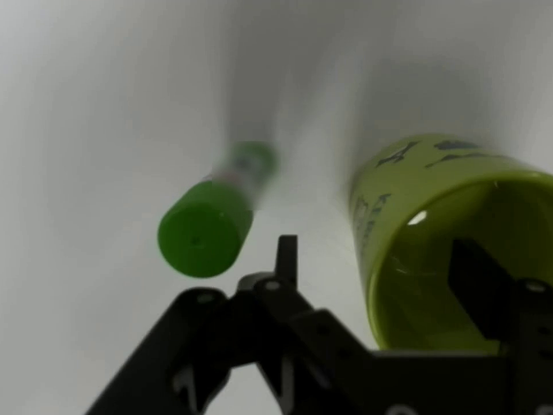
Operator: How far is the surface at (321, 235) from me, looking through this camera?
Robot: Roughly 233 mm
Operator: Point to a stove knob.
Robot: Not in this picture
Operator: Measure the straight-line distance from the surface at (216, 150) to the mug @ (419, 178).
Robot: Roughly 111 mm
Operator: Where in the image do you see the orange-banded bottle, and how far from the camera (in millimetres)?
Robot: No orange-banded bottle in this image
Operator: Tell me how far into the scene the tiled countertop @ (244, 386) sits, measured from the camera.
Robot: No tiled countertop in this image
